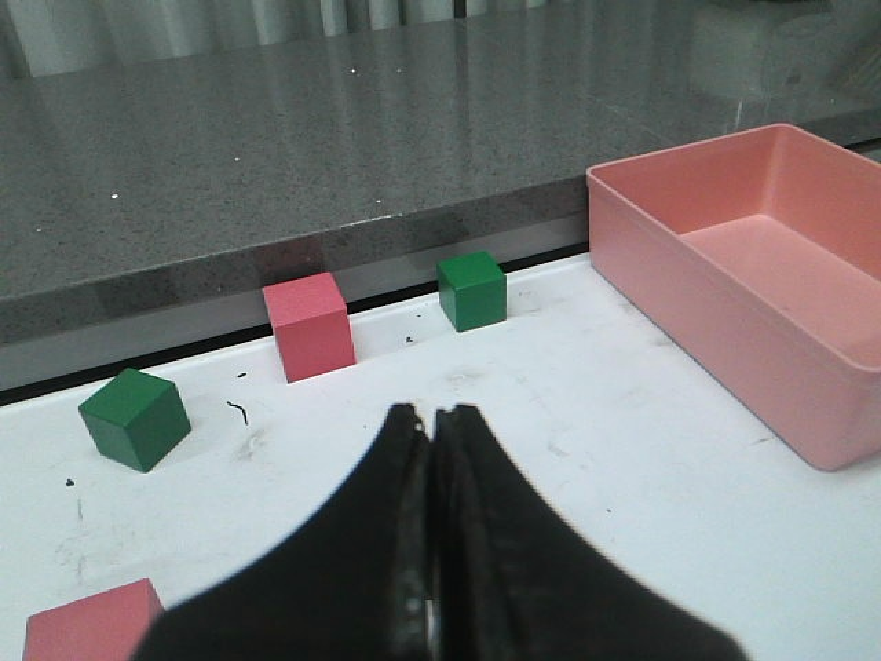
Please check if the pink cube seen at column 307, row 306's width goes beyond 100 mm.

No

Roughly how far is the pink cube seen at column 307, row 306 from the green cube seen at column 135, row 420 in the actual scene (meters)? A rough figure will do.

0.15 m

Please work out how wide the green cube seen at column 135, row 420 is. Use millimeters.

71 mm

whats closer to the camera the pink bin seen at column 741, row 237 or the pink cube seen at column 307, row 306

The pink cube

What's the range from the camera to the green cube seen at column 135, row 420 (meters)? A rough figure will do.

0.47 m

